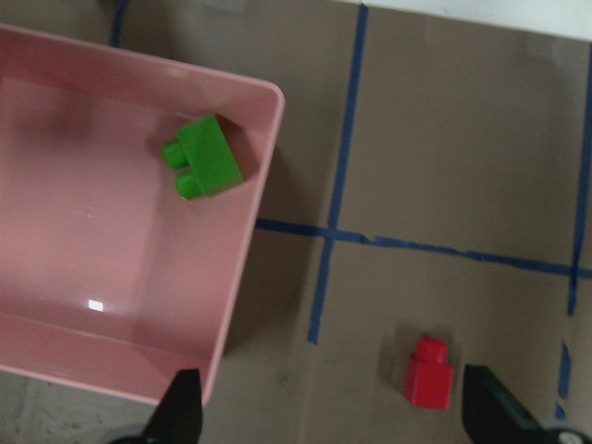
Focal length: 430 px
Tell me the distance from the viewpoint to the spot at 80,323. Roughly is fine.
15 inches
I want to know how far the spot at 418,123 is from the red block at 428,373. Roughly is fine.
9 inches
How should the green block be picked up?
Grip its sides from above, avoiding the bin wall.
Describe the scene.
A pink bin with a green block inside sits on the left of a grey-brown surface marked with blue lines. A small red block lies on the surface at the lower right, near the dark gripper fingers at the bottom edge.
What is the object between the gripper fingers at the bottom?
It is a small red toy block with a stud on its end.
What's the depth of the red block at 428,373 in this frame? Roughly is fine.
15 inches
